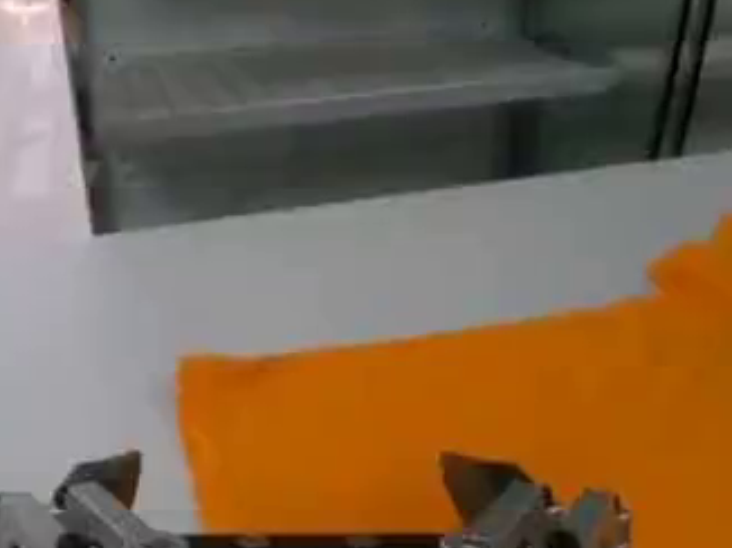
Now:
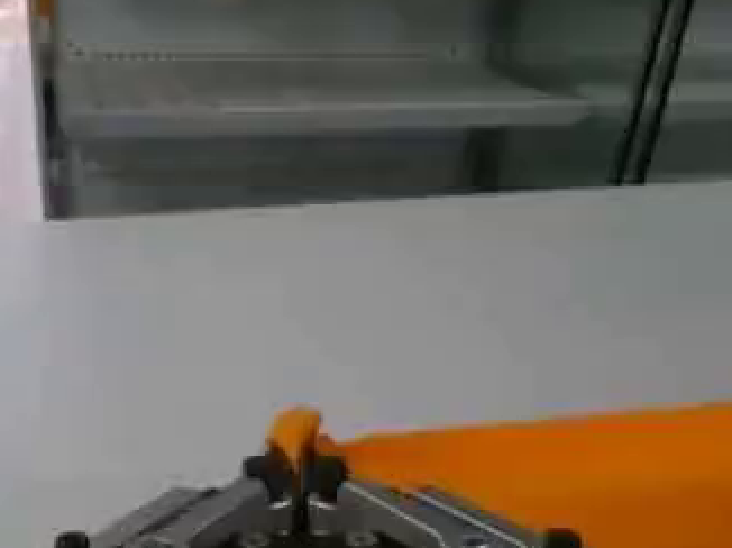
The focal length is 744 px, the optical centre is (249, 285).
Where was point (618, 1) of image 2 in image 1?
out of view
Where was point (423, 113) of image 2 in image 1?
[451, 93]
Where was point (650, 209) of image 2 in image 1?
[665, 186]
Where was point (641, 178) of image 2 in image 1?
[680, 143]
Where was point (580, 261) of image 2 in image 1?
[588, 245]
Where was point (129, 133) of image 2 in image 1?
[163, 136]
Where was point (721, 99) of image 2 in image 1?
out of view
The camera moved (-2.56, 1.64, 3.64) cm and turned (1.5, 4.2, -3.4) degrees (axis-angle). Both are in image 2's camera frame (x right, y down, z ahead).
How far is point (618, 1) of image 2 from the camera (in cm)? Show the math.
Match in image 1: out of view, so can't triangulate
Depth by eye ≈ 123.8 cm
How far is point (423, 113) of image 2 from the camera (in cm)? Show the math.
Match in image 1: (451, 93)
Lens distortion: small
Without the rotation = (451, 93) rotated by (-1.5, -4.2, 3.4) degrees = (403, 127)
Parallax in x = 403 − 423 = -20 px
Pixels from centre = 403 − 249 = 154 px
Depth = (focal length × move right − pixels from centre × move ahead) / parallax = (744 × (-2.56) − 154 × 3.64) / (-20) = (-1904.64 − 560.56) / (-20) = -2465.2 / (-20) = 123.3 cm
